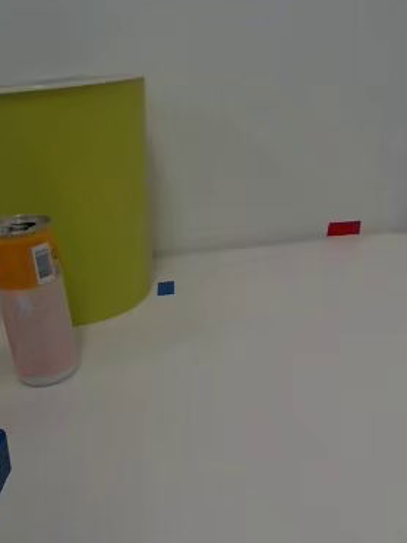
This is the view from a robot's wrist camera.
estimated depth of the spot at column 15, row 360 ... 48 centimeters
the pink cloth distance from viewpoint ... No pink cloth visible
